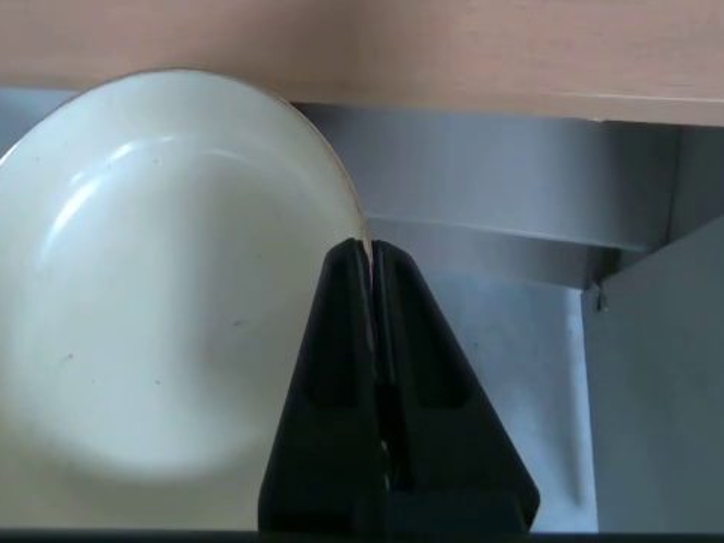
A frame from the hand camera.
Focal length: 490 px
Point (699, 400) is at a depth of 15.2 in.
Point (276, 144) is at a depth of 6.1 in.
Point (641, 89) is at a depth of 6.6 in.
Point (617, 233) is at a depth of 19.1 in.
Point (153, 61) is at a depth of 8.0 in.
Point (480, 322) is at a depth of 34.7 in.
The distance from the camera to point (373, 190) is 21.1 in.
